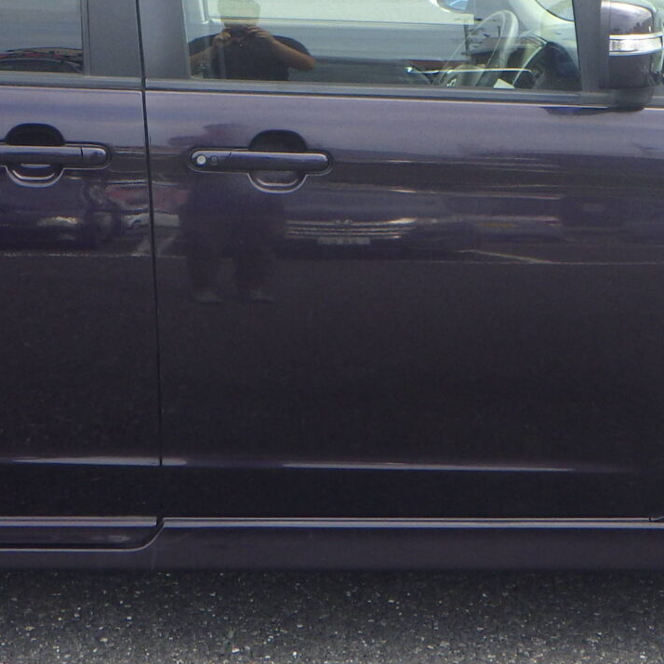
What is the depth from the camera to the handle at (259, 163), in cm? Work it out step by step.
Edges: (189, 160), (329, 163)
Physical span across the view ~ 24.4 cm
Span in pixels = sqrt((329 - 189)**2 + (163 - 160)**2) = 140 px
Focal length ~ 1540 px
Depth = focal length * physical span / span in pixels = 1540 * 24.4 / 140 = 268.4 cm
